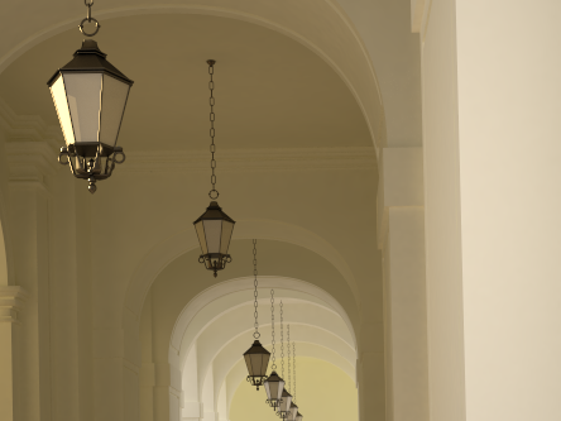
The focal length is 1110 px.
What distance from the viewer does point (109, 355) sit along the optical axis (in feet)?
54.4

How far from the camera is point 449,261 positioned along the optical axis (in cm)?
391

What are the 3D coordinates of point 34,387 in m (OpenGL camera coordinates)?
(-3.27, -2.32, -14.77)

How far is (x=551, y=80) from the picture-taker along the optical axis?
3.64 m

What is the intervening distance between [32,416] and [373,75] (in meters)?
8.12

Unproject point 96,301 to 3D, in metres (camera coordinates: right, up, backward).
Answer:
(-2.74, -1.35, -16.82)

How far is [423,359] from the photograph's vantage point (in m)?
7.90

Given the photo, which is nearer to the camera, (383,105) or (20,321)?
(383,105)

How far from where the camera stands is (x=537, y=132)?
3596 millimetres

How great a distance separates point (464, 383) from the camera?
3439 mm

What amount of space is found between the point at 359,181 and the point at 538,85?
1342cm

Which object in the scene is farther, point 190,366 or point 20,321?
point 190,366

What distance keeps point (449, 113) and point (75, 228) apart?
41.5ft

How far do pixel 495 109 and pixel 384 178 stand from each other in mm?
4584

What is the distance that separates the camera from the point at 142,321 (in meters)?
21.2

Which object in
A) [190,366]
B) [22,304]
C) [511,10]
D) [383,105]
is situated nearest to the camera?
[511,10]

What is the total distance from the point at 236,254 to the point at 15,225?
676 centimetres

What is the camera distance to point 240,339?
3407 centimetres

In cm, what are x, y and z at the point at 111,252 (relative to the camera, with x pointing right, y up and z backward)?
(-251, -64, -1699)

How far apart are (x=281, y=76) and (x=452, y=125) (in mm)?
10576

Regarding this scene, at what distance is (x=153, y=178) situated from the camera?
1722 cm

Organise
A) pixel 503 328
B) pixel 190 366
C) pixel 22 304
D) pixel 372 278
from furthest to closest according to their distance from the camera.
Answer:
1. pixel 190 366
2. pixel 372 278
3. pixel 22 304
4. pixel 503 328

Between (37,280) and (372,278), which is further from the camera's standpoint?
(372,278)
